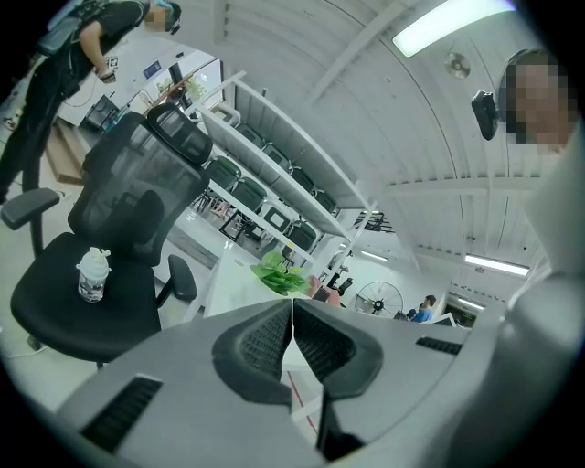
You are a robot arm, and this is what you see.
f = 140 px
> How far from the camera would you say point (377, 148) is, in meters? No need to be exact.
1.75
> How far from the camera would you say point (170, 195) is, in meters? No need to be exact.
0.51
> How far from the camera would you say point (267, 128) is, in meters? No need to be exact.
1.32
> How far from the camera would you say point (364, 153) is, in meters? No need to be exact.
1.98
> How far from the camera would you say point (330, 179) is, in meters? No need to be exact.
1.50
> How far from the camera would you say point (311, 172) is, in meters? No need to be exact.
1.61
